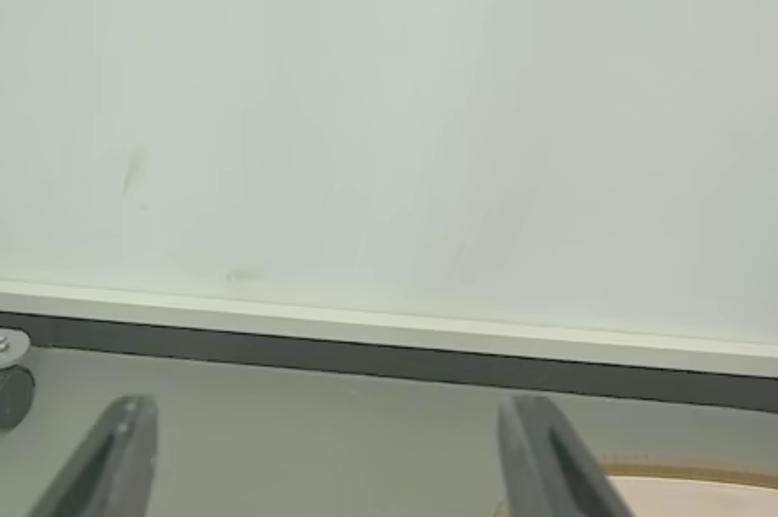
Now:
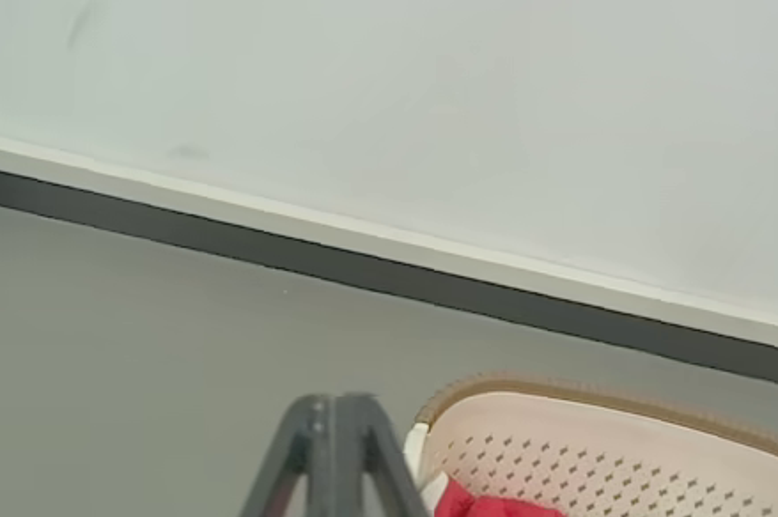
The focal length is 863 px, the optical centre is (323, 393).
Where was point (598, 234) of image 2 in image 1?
[658, 299]
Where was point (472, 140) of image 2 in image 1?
[517, 228]
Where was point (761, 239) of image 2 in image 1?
out of view
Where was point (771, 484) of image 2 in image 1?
out of view
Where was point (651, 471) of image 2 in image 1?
out of view
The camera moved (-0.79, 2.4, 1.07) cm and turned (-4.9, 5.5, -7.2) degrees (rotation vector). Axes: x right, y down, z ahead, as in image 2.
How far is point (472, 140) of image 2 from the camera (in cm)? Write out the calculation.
Match in image 1: (517, 228)
Lens distortion: small
Corrected for the turn = (517, 228) rotated by (4.9, -5.5, 7.2) degrees = (458, 175)
Parallax in y = 175 - 140 = 35 px
Pixels from centre = 175 - 393 = -218 px
Depth = (focal length · move down - pixels from centre · move ahead) / parallax = (863 · 2.4 - (-218) · 1.07) / 35 = (2071.2 - (-233.26)) / 35 = 2304.46 / 35 = 65.8 cm
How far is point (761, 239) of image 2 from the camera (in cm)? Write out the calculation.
Match in image 1: out of view, so can't triangulate
Depth by eye ≈ 67.7 cm
